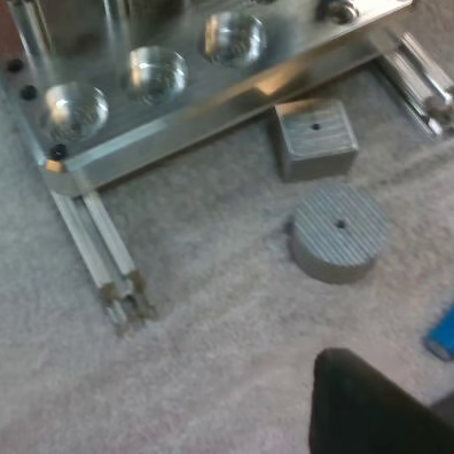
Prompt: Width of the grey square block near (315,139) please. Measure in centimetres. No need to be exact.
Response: 4 cm or so.

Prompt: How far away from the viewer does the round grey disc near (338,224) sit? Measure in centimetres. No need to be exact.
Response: About 39 cm from the camera.

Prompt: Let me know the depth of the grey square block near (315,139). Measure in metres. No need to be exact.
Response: Somewhere near 0.41 m.

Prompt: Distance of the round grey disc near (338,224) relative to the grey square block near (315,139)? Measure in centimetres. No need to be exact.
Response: approx 5 cm

